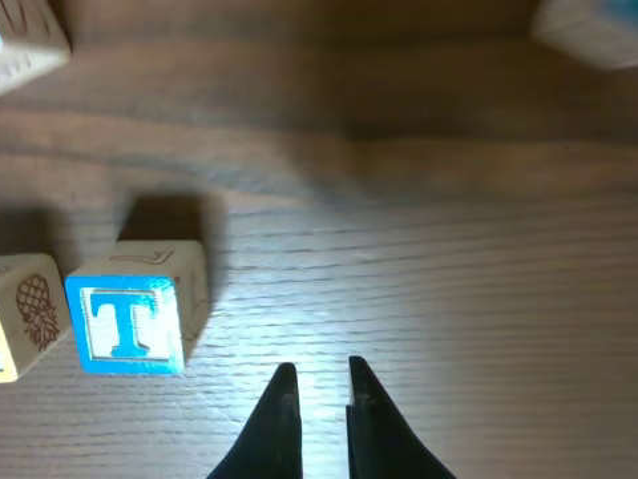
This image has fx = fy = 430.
the spot at <457, 68> camera range:
12.6 centimetres.
depth reading for the spot at <340, 143>:
13.2 centimetres.
the spot at <250, 362> or the spot at <291, 76> farther away:
The spot at <250, 362>.
the spot at <374, 257> camera depth:
14.3 centimetres.
camera-nearest of the spot at <590, 177> and the spot at <569, 374>:
The spot at <590, 177>.
the spot at <374, 257> distance from the spot at <291, 76>:
6.2 centimetres.
